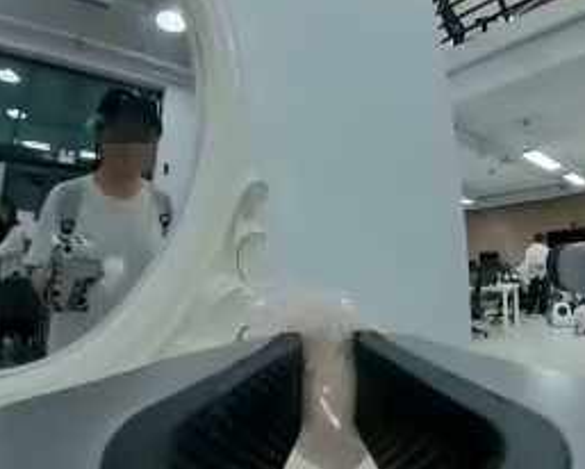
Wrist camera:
> dist the spot at <290, 142> to the spot at <360, 194>? Answer in meters.
Roughly 0.163 meters in a straight line.
> How far is the spot at <290, 142> from where the picture was taken? Answer in meters.
Somewhere near 0.502 meters.
> depth of the spot at <406, 48>
Answer in meters.
The camera is 0.714 meters from the spot at <406, 48>.
> camera to the spot at <360, 194> distance pls
Answer in meters.
It's about 0.583 meters away.
> Which one's nearer, the spot at <144, 37> or the spot at <240, 1>?
Should be the spot at <144, 37>.
> The spot at <458, 55> or the spot at <438, 158>, farther from camera?
The more distant is the spot at <458, 55>.
> How far is the spot at <438, 158> away from the spot at <144, 37>? Answer in meters.
Estimated: 0.657 meters.
